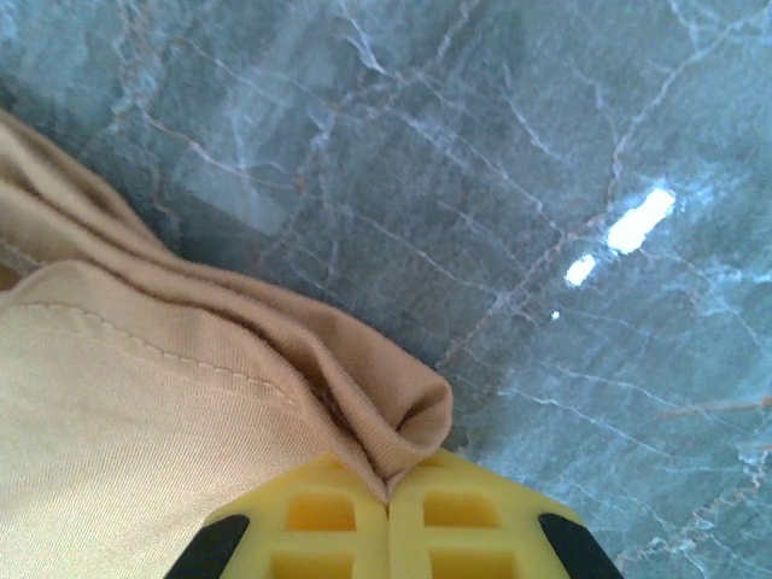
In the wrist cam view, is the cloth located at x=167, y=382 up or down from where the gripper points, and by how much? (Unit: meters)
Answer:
up by 0.020
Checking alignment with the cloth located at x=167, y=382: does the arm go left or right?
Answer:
left
